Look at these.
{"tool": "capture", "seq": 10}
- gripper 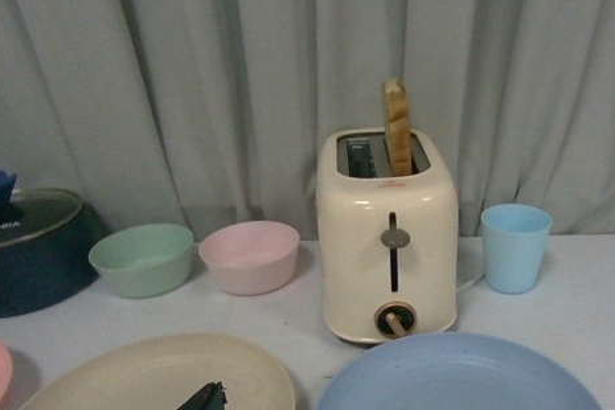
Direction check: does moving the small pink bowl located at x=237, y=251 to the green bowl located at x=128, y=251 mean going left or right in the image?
left

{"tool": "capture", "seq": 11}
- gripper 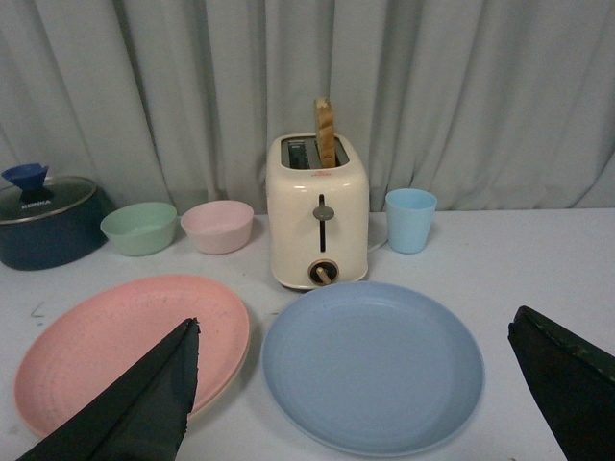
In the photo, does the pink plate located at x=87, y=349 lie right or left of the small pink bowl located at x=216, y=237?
left

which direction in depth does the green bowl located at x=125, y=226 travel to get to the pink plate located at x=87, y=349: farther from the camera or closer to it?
closer

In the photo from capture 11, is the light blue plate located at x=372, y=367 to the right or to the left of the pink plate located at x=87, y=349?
right

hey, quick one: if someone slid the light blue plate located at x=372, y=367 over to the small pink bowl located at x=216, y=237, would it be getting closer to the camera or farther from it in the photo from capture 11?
farther

